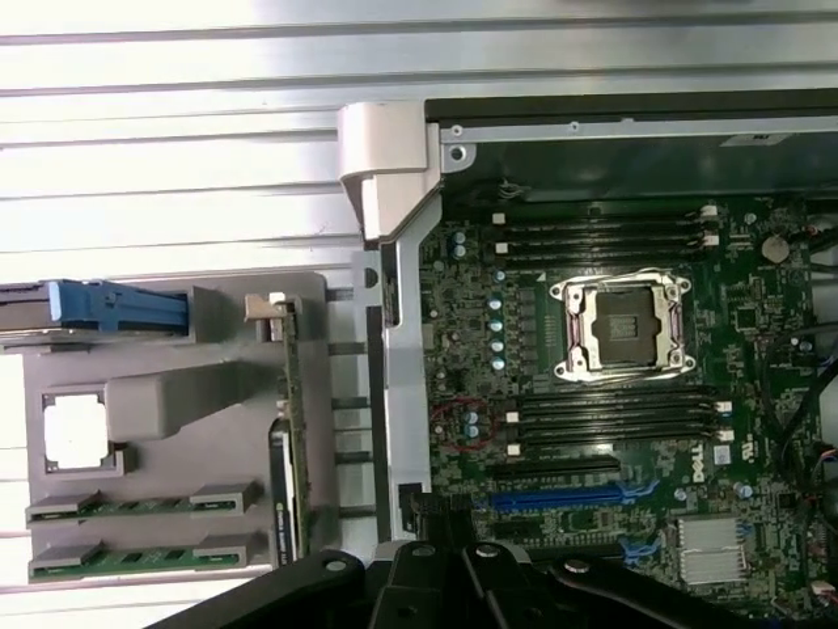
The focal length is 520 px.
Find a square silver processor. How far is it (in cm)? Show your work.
Pixel: (623, 317)
Opposite edges: (567, 329), (681, 322)
Span in pixels = √((681 − 567)² + (329 − 322)²) = 114 px
Actual span ≈ 8.2 cm
Depth = focal length × actual span ÷ span in pixels = 520 × 8.2 ÷ 114 = 37.4 cm
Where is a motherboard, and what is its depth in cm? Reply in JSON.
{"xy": [597, 334], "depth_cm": 36.1}
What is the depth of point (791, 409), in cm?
36.6
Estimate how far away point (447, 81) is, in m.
0.39
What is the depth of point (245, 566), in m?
0.34
